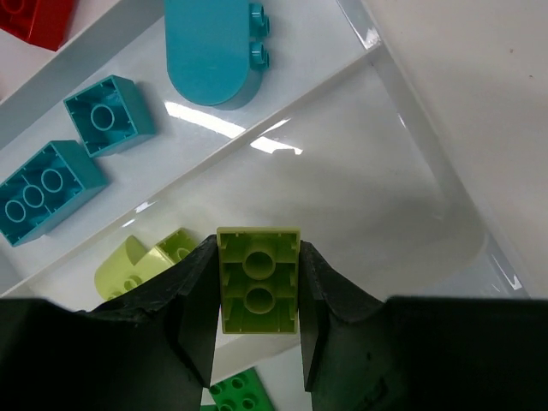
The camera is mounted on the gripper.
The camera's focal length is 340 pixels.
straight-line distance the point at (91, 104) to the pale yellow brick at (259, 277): 5.2 inches
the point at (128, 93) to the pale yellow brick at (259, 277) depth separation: 1.7 inches
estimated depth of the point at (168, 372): 2.9 inches
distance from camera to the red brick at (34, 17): 6.5 inches
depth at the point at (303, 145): 7.1 inches
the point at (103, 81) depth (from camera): 6.5 inches
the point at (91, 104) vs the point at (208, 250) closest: the point at (208, 250)
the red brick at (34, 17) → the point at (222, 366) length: 8.2 inches
